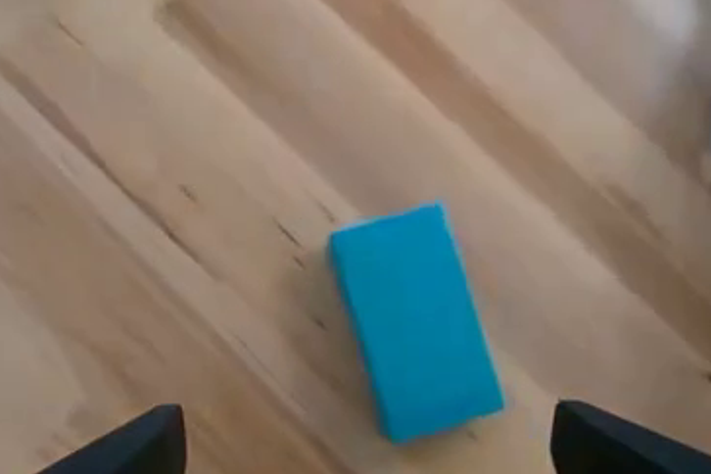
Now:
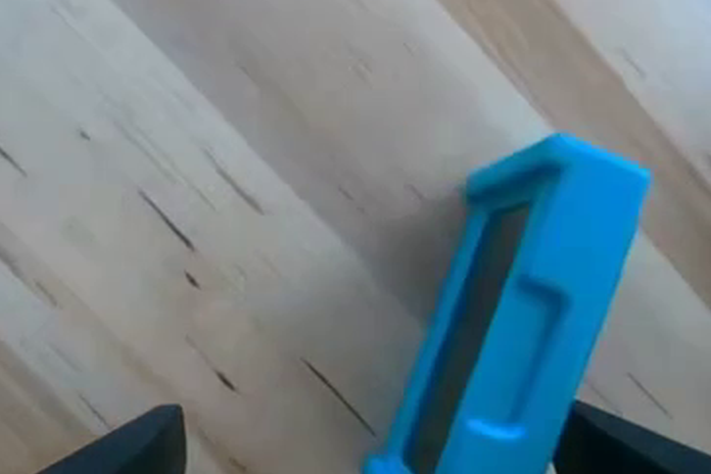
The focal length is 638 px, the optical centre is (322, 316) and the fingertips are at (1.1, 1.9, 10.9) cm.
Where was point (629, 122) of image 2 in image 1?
[548, 163]
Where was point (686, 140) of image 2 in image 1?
[588, 175]
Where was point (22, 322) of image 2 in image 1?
[199, 291]
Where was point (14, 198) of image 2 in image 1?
[195, 219]
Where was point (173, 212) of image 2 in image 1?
[285, 223]
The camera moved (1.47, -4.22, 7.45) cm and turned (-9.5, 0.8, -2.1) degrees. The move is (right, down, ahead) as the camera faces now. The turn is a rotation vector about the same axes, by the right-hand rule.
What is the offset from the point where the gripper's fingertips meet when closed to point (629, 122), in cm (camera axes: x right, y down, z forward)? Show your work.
In image 1: (548, 163)
Lens distortion: small
Without the rotation = (548, 163) rotated by (9.5, -0.8, 2.1) degrees = (558, 55)
Disparity in x = 558 - 629 = -71 px
Pixels from centre = 558 - 322 = 236 px
Depth = (focal length · move right - pixels from centre · move ahead) / disparity = (638 · 1.47 - 236 · 7.45) / (-71) = (937.86 - 1758.2) / (-71) = -820.34 / (-71) = 11.6 cm
Right of the camera = (x - centre x) · depth / focal length = (629 - 322) · 11.6 / 638 = 5.6 cm
Down from the camera = (y - centre y) · depth / focal length = (122 - 316) · 11.6 / 638 = -3.5 cm
Offset = (right, down, depth) - fingertips = (5.6, -3.5, 11.6) - (1.1, 1.9, 10.9) = (4.5, -5.4, 0.7) cm
Between the fingers? no
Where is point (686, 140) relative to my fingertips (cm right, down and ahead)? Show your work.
In image 1: (588, 175)
Lens distortion: small
Without the rotation = (588, 175) rotated by (9.5, -0.8, 2.1) degrees = (598, 70)
Disparity in x = 598 - 686 = -88 px
Pixels from centre = 598 - 322 = 276 px
Depth = (focal length · move right - pixels from centre · move ahead) / disparity = (638 · 1.47 - 276 · 7.45) / (-88) = (937.86 - 2056.2) / (-88) = -1118.34 / (-88) = 12.7 cm
Right of the camera = (x - centre x) · depth / focal length = (686 - 322) · 12.7 / 638 = 7.2 cm
Down from the camera = (y - centre y) · depth / focal length = (140 - 316) · 12.7 / 638 = -3.5 cm
Offset = (right, down, depth) - fingertips = (7.2, -3.5, 12.7) - (1.1, 1.9, 10.9) = (6.1, -5.4, 1.8) cm
Between the fingers? no
